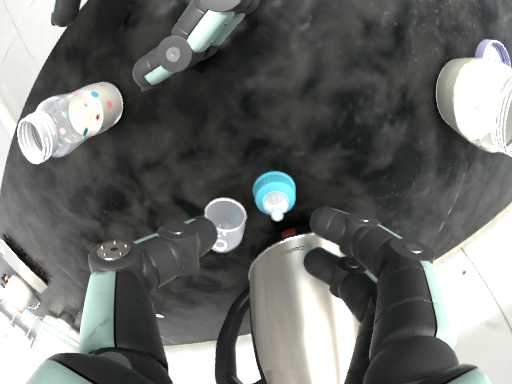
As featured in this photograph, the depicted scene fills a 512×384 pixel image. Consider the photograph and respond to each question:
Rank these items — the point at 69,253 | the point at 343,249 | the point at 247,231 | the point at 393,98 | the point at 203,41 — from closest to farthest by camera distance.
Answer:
the point at 203,41 → the point at 343,249 → the point at 393,98 → the point at 247,231 → the point at 69,253

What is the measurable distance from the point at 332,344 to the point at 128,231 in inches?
11.27

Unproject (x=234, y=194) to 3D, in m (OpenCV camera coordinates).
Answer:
(-0.024, 0.003, 0.249)

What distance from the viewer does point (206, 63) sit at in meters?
0.17

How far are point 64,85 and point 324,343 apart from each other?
1.207ft

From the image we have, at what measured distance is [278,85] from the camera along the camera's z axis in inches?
7.35

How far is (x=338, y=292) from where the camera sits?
12.1 centimetres

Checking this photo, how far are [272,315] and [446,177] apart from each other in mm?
284

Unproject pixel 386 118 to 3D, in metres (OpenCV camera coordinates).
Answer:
(0.134, -0.076, 0.199)

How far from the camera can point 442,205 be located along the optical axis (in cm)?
25.9

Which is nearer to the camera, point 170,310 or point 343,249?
point 343,249

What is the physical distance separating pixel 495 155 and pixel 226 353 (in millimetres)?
488

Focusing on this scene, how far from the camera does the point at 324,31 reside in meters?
0.16

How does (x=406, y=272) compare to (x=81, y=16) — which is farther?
(x=81, y=16)

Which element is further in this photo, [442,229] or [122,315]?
[442,229]

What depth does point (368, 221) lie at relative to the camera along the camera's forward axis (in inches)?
4.61

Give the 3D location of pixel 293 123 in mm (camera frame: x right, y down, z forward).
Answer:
(35, -65, 206)

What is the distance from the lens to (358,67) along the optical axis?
0.569 feet

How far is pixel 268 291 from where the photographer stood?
21.5 cm

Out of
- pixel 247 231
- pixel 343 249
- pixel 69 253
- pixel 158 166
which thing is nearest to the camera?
pixel 343 249

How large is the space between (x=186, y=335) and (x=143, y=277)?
52.3 cm

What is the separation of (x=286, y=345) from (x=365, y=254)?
12.4cm

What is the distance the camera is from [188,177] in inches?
9.35
